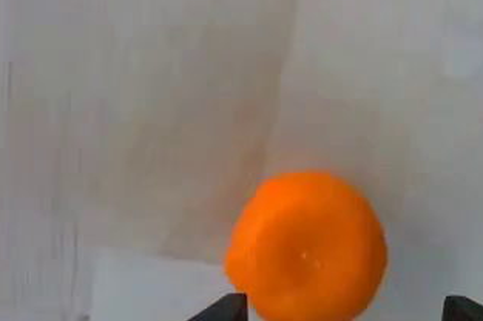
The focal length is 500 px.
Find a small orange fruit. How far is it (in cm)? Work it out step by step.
Position in the image: (306, 252)
Opposite edges: (238, 217), (379, 288)
Apparent size = √((379 - 238)² + (288 - 217)²) = 158 px
Real size ≈ 4.4 cm
Distance from the camera = focal length × real size / apparent size = 500 × 4.4 / 158 = 13.9 cm
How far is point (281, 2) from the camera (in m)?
0.138
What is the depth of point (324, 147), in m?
0.153
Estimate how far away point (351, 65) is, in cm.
14.7
